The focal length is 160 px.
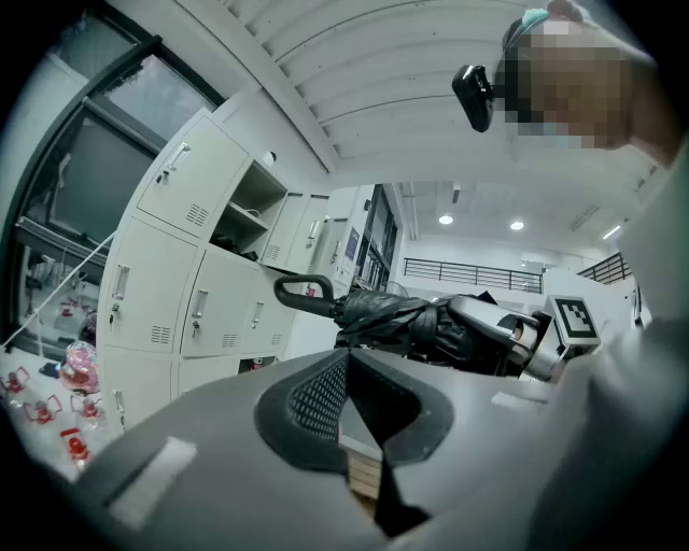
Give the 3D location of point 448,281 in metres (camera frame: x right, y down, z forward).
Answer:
(3.940, 0.289, 5.728)

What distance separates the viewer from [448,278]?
5.743 m

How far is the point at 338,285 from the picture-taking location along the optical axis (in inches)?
86.76

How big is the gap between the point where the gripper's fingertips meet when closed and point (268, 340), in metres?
0.870

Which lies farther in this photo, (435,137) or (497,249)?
(497,249)

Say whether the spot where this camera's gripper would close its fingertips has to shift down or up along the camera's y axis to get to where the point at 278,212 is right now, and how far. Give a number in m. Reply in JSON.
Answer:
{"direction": "up", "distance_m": 0.369}

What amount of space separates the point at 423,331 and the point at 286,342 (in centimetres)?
95.1

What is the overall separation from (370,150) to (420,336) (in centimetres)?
186.8

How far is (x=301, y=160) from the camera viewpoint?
1323 mm

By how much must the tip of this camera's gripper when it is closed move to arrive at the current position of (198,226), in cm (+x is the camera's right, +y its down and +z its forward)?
(-53.7, -22.3, 33.9)

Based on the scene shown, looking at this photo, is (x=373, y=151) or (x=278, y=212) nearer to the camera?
(x=278, y=212)

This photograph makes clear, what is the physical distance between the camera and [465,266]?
551.8cm

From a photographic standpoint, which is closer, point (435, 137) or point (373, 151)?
point (435, 137)

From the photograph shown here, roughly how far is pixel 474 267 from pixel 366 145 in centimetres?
625.5

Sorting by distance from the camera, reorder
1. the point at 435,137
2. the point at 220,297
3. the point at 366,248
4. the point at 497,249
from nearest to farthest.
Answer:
the point at 220,297 < the point at 435,137 < the point at 366,248 < the point at 497,249

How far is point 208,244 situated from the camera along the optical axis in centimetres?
49.3

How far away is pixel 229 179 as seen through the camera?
0.510 meters

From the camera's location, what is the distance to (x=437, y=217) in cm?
521.5

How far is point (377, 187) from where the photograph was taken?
13.081 ft

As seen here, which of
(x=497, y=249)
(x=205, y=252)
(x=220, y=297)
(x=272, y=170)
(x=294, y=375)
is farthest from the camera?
(x=497, y=249)

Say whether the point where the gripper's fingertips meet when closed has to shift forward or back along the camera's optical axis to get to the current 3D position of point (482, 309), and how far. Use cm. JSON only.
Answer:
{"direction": "forward", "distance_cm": 3.8}

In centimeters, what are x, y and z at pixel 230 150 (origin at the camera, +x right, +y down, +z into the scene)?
(-46.6, -49.9, 47.4)

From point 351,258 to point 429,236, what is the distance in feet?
17.260

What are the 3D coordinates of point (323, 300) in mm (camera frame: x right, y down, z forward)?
(-36, 42, 248)

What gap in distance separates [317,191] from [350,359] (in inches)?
70.09

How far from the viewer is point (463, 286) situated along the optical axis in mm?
5473

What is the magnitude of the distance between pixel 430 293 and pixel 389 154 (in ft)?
18.518
